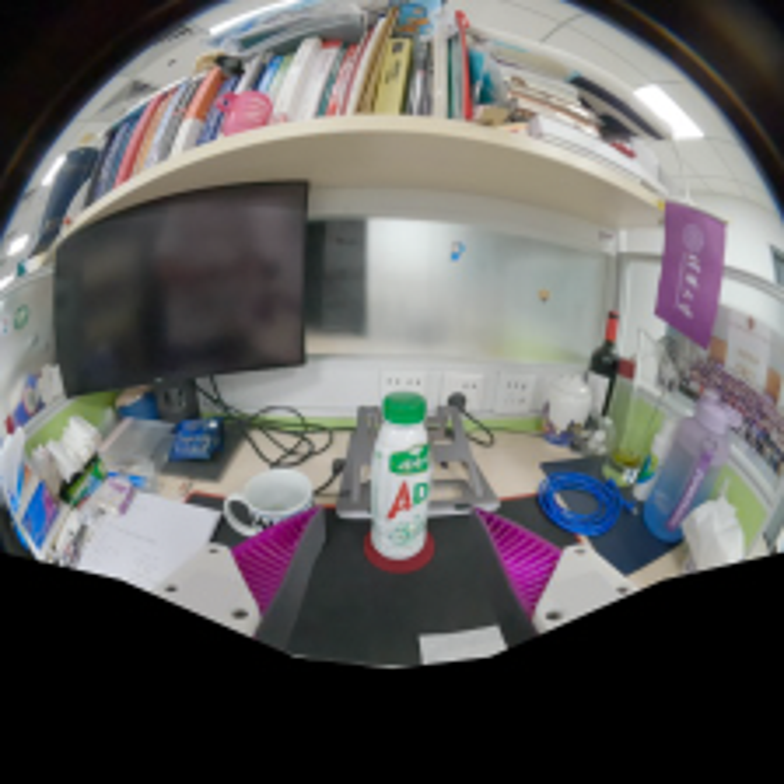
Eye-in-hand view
Input: How long would a straight line from the bottle at (400,453) to the mug at (274,495) be?
Output: My estimate is 17.3 centimeters.
Input: is the bottle at (400,453) over 3 centimeters wide
Output: yes
Input: checking depth order, the bottle at (400,453) or the mug at (274,495) nearer the camera?
Output: The bottle, it seems.
